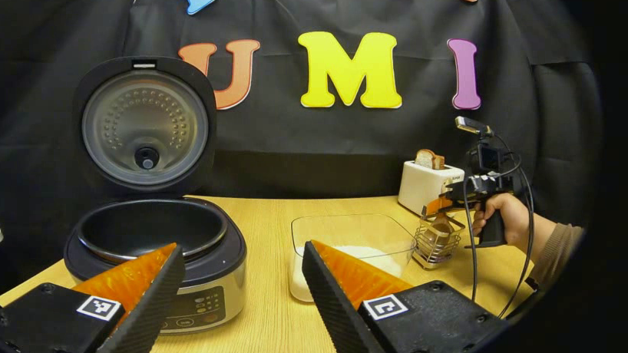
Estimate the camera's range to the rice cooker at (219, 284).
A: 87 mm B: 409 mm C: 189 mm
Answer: C
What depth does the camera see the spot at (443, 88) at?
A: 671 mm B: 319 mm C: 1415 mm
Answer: A
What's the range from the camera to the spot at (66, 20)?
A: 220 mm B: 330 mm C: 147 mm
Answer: B
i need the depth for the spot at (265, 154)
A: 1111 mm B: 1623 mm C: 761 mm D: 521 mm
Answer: C
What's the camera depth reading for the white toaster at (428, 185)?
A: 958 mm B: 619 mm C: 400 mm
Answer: B
